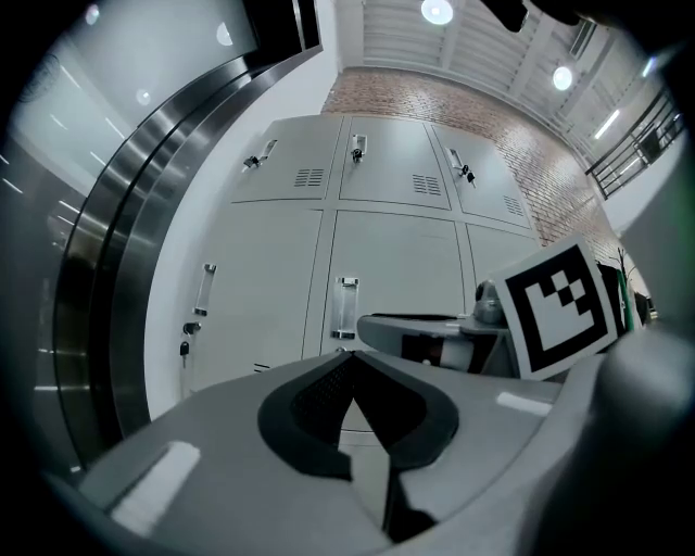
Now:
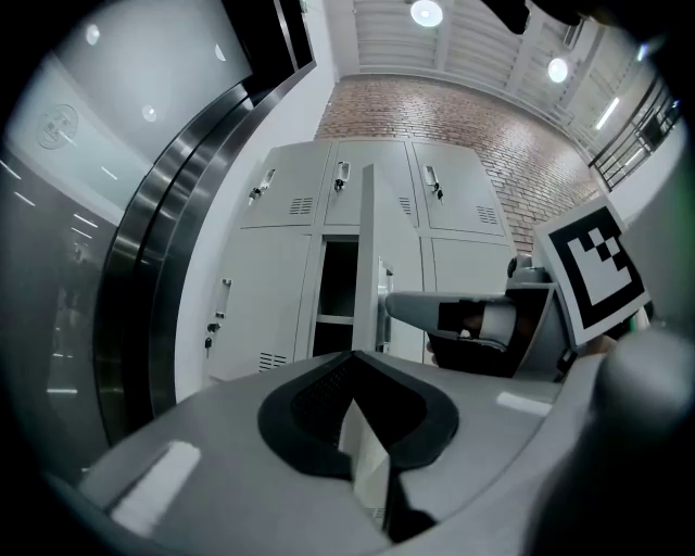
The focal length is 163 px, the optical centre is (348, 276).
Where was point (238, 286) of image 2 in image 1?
[226, 269]
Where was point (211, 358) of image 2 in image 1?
[189, 368]
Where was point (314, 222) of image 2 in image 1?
[326, 195]
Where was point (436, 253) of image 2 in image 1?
[470, 240]
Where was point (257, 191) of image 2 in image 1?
[255, 161]
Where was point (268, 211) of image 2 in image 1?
[268, 182]
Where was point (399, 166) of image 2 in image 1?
[421, 146]
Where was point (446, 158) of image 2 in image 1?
[467, 144]
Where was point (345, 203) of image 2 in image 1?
[363, 178]
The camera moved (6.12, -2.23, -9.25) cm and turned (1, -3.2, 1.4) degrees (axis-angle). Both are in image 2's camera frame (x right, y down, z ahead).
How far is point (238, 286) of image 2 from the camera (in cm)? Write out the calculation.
In image 1: (226, 269)
Lens distortion: too large to triangulate
Depth by eye ≈ 40.5 cm
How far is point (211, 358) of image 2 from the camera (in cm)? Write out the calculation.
In image 1: (189, 368)
Lens distortion: too large to triangulate
Depth by eye ≈ 34.9 cm
